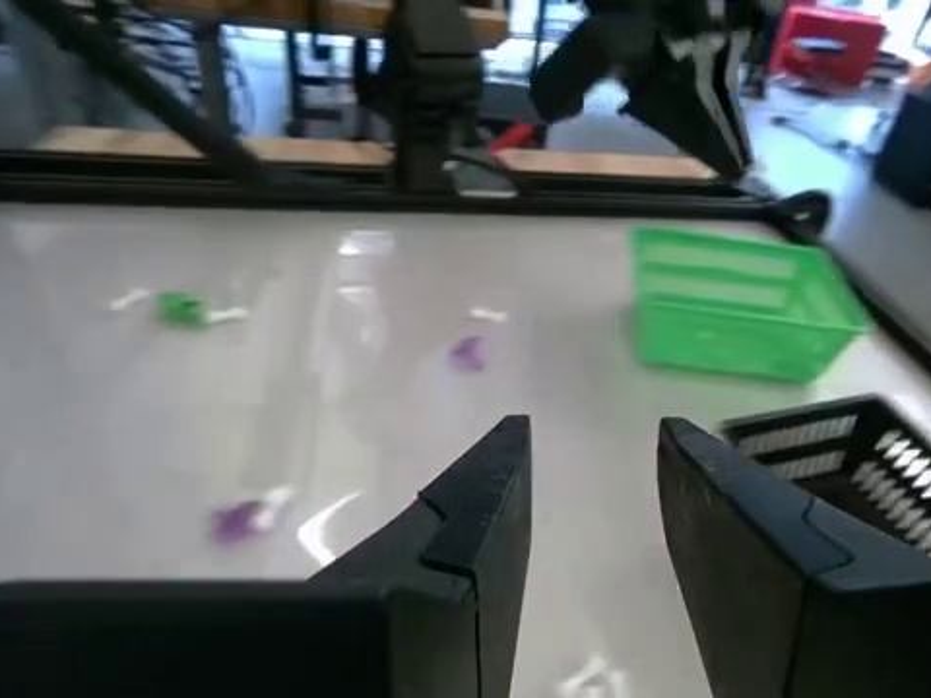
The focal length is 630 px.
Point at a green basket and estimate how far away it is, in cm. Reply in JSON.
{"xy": [761, 282], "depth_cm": 49.7}
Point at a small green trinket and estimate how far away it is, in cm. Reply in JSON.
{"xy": [179, 309], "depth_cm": 40.7}
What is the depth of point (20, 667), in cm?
3.4
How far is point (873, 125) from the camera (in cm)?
406.8
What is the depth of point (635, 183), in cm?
66.9
